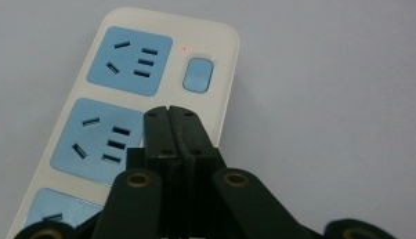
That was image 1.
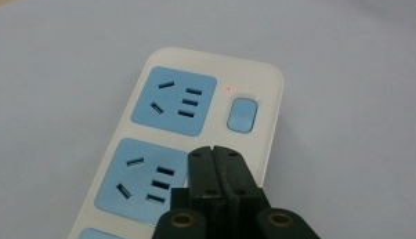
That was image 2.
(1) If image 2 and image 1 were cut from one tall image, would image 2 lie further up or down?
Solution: Up
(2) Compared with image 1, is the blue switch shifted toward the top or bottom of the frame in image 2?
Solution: Bottom
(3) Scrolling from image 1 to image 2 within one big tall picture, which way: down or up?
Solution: Up
